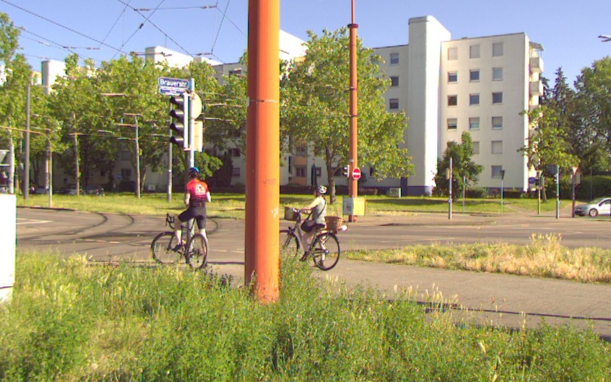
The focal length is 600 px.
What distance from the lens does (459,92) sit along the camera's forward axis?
2868 inches

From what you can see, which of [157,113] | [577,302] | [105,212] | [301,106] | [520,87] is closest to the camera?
[577,302]

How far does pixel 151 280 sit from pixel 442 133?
6907cm

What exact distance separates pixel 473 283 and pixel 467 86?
217ft

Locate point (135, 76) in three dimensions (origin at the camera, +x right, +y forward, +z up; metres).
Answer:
(-15.36, 54.09, 10.01)

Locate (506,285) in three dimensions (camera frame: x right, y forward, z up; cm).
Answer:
(310, 939, -141)

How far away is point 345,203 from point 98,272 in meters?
24.5

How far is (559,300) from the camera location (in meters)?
8.23

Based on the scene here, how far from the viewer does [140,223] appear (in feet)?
86.3

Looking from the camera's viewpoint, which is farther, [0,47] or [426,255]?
[0,47]

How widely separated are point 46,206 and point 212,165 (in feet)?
126

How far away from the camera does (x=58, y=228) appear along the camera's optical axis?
2309cm

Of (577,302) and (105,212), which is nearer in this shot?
(577,302)

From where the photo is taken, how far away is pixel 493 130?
233 ft

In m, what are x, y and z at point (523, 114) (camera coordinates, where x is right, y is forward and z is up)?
(25.75, 71.49, 8.74)

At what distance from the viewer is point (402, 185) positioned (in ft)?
241

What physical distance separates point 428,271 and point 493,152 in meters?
63.3

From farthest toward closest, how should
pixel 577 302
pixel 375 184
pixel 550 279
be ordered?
1. pixel 375 184
2. pixel 550 279
3. pixel 577 302

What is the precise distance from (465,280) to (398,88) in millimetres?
68538

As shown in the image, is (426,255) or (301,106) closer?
(426,255)

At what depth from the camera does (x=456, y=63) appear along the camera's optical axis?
72.9 m

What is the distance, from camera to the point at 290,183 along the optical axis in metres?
77.7

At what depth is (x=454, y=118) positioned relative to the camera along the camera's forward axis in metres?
73.1
